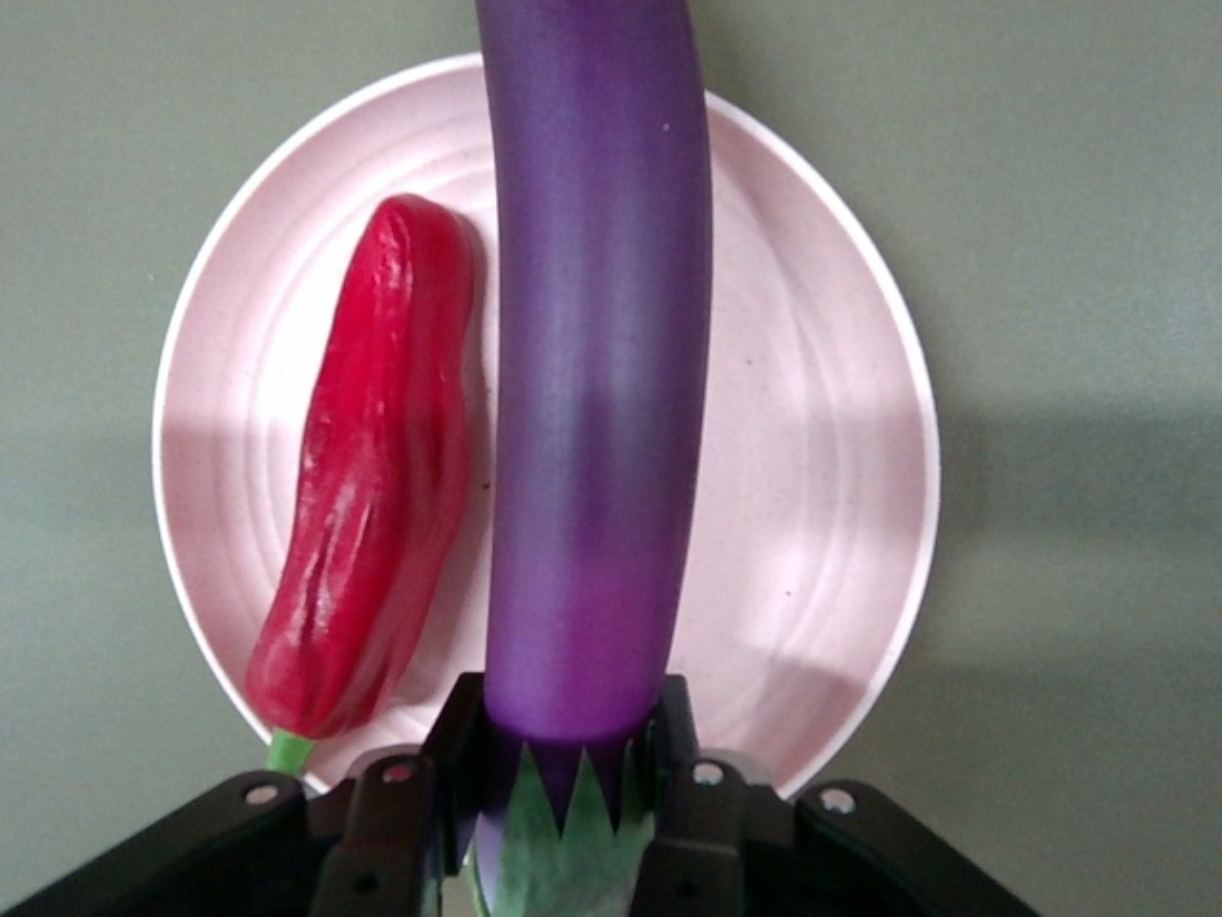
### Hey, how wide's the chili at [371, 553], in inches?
1.5 in

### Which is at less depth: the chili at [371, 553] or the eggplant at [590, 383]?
the eggplant

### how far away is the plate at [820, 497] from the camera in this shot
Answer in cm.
17.6 cm

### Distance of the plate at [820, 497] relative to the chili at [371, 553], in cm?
10.5 cm

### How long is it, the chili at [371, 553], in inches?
5.2 in

